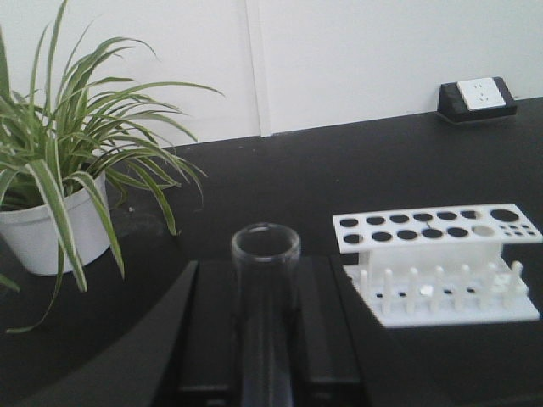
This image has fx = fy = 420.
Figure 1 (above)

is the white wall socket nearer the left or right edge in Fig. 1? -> Right.
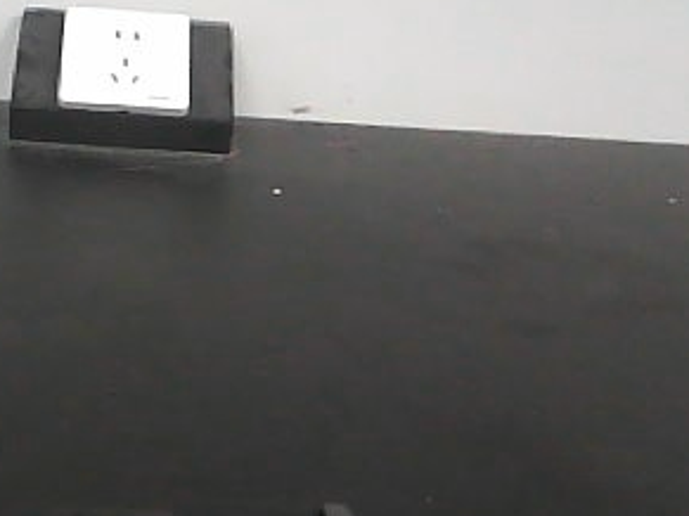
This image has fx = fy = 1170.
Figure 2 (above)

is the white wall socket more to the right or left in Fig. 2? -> Left.
